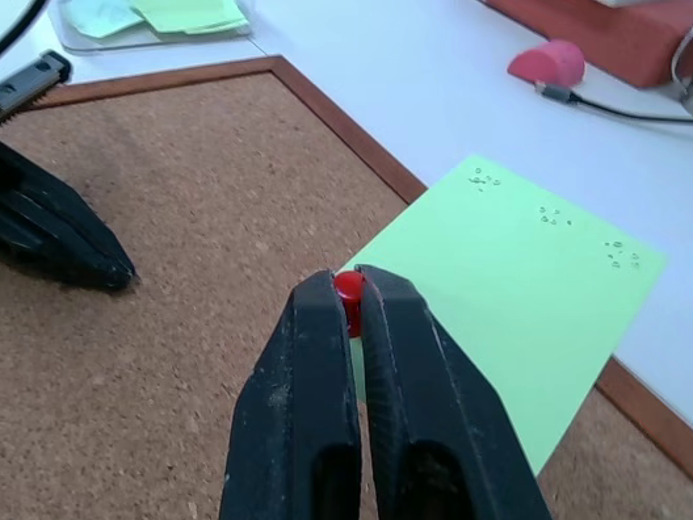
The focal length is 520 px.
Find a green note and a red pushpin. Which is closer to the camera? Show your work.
Green note: at (537, 286), depth ≈ 12.6 cm
Red pushpin: at (348, 282), depth ≈ 10.0 cm
Compare the depths: 10.0 < 12.6
Closer to the camera: red pushpin
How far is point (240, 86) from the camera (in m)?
0.329
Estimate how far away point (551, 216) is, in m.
0.141
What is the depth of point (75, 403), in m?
0.164
